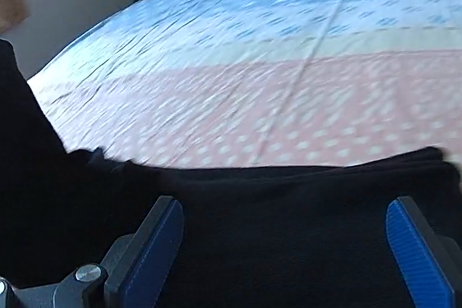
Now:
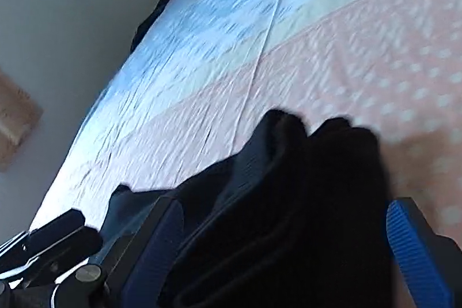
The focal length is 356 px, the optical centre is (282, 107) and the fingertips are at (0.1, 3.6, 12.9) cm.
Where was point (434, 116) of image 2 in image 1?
out of view
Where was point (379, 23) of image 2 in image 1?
[446, 81]
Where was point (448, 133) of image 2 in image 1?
out of view
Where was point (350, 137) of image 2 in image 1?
[447, 170]
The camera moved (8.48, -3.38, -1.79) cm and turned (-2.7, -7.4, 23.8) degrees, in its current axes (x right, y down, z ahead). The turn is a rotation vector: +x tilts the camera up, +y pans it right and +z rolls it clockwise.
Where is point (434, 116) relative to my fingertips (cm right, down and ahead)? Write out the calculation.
In image 1: out of view, so can't triangulate
Depth by eye ~ 20.0 cm
Right of the camera ~ 9.1 cm
Down from the camera ~ 0.5 cm
Offset = (right, down, depth) - fingertips = (9.1, 0.5, 20.0) - (0.1, 3.6, 12.9) = (9.0, -3.1, 7.1) cm
Would closing now pinch that exact spot? no
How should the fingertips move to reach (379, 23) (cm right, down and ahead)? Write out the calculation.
In image 1: (446, 81)
Lens distortion: too large to triangulate
Depth by eye ~ 32.3 cm
Right of the camera ~ 9.3 cm
Down from the camera ~ -8.0 cm
Offset = (right, down, depth) - fingertips = (9.3, -8.0, 32.3) - (0.1, 3.6, 12.9) = (9.2, -11.6, 19.4) cm
Would closing now pinch that exact spot? no
